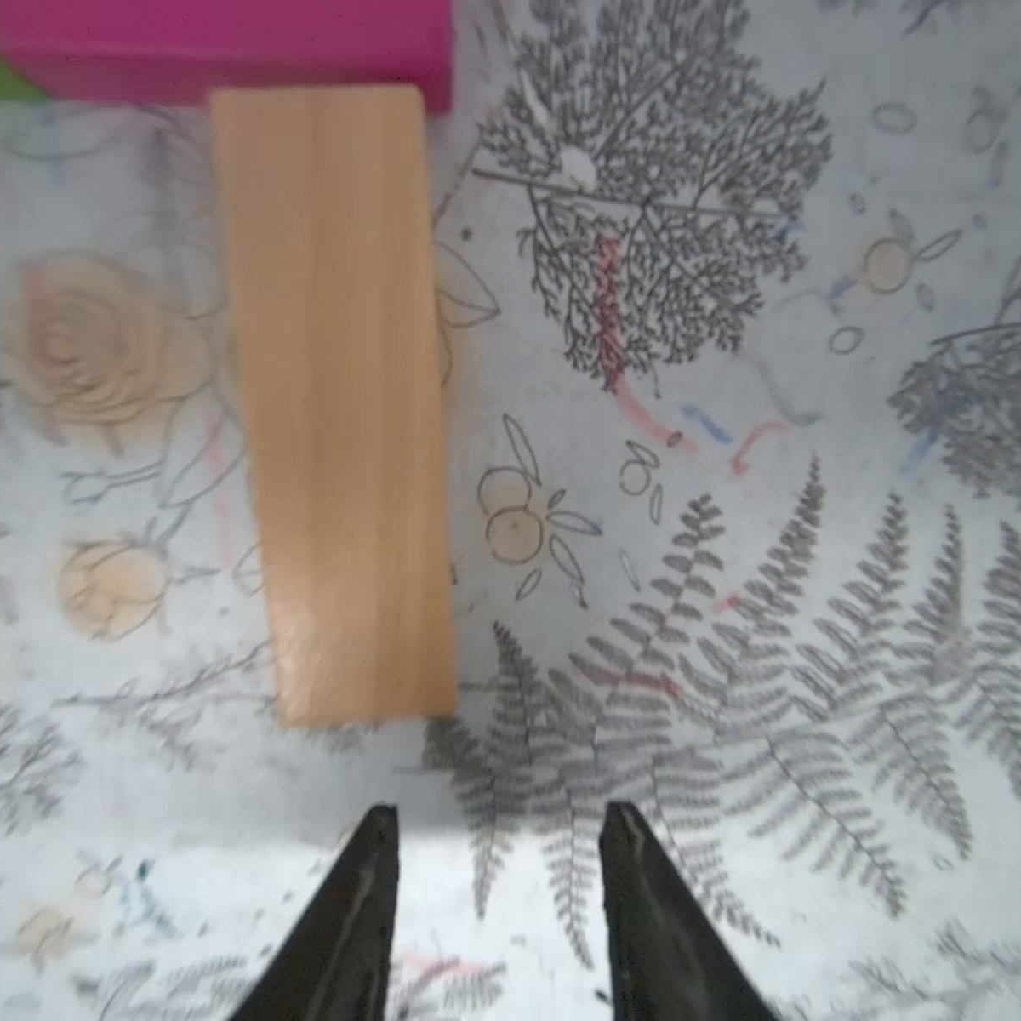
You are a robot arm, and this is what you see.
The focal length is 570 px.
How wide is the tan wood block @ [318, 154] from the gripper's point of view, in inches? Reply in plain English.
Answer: Width-wise, the tan wood block @ [318, 154] comes in at 1.2 in.
